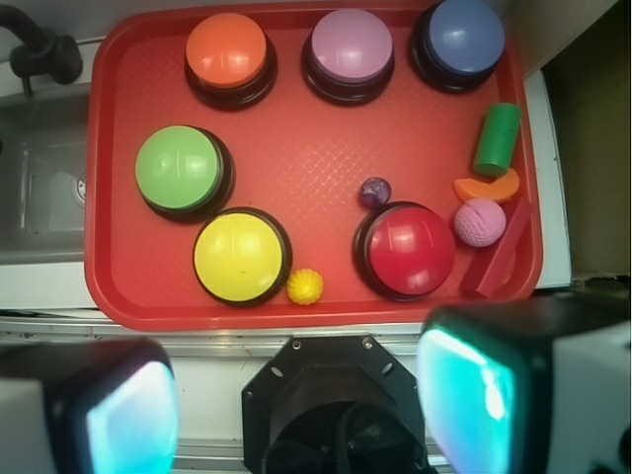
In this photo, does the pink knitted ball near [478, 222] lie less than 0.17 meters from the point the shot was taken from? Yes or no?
No
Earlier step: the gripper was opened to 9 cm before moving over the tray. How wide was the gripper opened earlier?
The gripper was opened to 9 cm.
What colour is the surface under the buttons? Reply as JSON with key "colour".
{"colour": "red"}
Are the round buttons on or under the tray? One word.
On
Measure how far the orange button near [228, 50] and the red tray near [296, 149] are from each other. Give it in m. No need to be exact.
0.10
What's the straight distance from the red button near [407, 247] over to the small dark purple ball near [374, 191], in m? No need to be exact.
0.06
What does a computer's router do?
Directs data between networks
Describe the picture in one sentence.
A gripper is held above a tray of colourful round buttons and small objects, beside a grey sink with a dark tap.
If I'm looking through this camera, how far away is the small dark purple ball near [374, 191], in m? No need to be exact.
0.28
